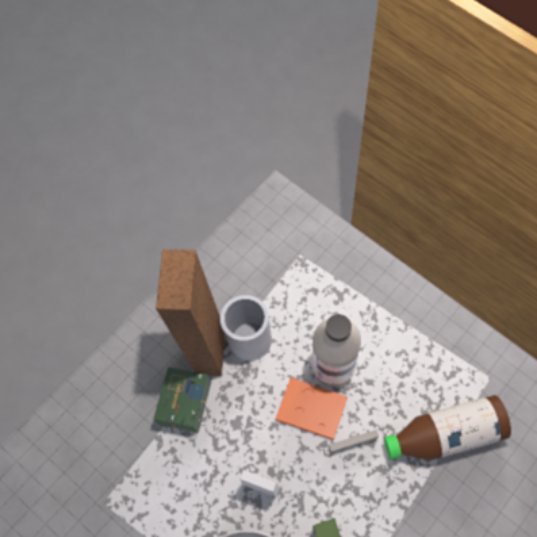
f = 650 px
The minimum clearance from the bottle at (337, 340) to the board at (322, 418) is 0.7 centimetres.
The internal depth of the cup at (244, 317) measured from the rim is 8.9 centimetres.
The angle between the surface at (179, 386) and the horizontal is 0°.
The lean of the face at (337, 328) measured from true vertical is 89°.
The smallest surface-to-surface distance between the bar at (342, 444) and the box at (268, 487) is 8.0 centimetres.
